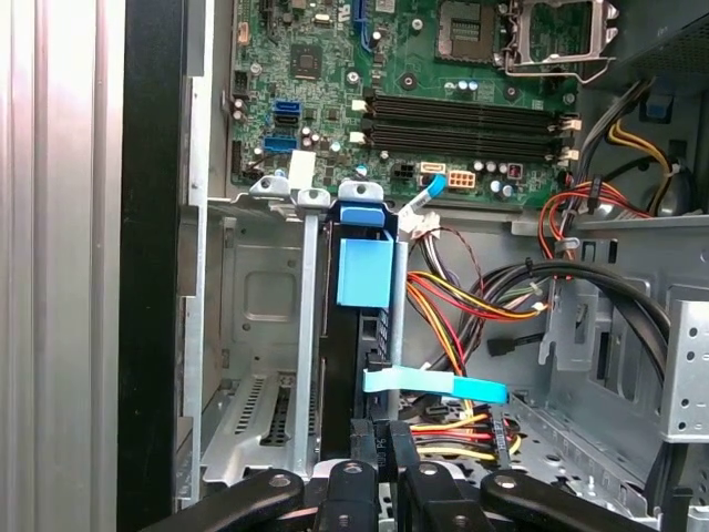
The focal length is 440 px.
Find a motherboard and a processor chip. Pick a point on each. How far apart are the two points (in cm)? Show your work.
Motherboard: at (394, 89), depth ≈ 30.2 cm
Processor chip: at (466, 24), depth ≈ 30.3 cm
Difference in the image plane ≈ 6.8 cm
Depth difference = 30.3 − 30.2 = 0.1 cm
Distance = √(difference in the image plane² + depth difference²) = √(6.8² + 0.1²) = 6.8 cm
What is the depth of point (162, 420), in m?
0.151
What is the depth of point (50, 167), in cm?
30.4
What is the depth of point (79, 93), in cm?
30.2
